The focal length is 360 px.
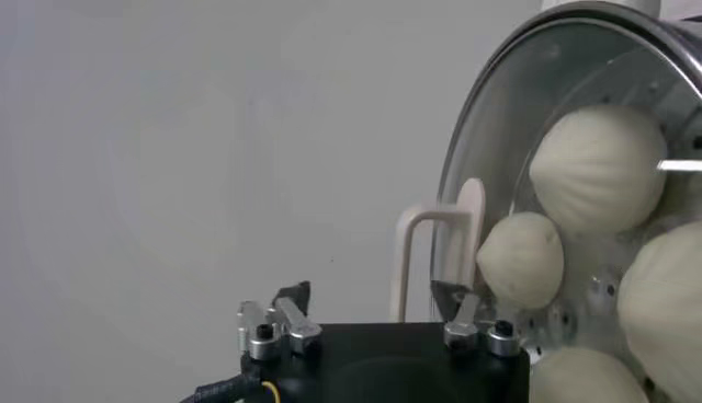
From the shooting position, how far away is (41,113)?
52.2cm

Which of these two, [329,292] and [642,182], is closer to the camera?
[642,182]

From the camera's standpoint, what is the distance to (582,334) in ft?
0.792

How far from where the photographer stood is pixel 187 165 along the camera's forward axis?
53.7 centimetres

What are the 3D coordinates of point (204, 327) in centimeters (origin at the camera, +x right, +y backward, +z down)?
(-23.8, -57.0, 19.5)

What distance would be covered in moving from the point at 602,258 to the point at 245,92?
0.478m

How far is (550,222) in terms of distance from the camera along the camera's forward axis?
273 millimetres

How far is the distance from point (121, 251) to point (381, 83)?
1.543 ft

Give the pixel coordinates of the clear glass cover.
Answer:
[474, 130]

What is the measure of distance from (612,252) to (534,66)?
5.17 inches

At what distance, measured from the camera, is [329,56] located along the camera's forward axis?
1.695 feet

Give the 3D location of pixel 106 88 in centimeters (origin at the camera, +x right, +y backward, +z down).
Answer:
(-36.0, -51.9, -17.0)

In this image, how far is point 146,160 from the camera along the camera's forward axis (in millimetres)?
534

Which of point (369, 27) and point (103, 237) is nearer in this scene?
point (369, 27)

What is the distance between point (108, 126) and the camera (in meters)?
0.527

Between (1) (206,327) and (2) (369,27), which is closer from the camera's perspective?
(2) (369,27)

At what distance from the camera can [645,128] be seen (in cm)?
18.8

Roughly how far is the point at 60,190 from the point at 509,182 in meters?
0.621
